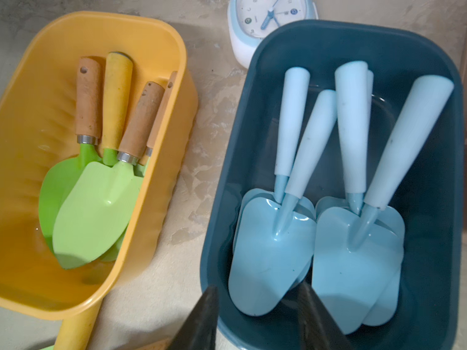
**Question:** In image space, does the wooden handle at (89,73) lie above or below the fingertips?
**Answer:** above

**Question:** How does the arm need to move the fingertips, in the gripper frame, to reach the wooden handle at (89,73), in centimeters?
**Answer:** left 18.4, up 8.7, forward 18.6

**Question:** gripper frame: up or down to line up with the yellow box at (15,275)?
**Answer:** down

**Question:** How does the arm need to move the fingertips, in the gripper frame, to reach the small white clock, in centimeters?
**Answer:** left 0.5, up 14.0, forward 22.5

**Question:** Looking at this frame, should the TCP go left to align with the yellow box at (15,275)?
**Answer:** yep

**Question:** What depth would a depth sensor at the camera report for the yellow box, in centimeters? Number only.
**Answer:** 17.3

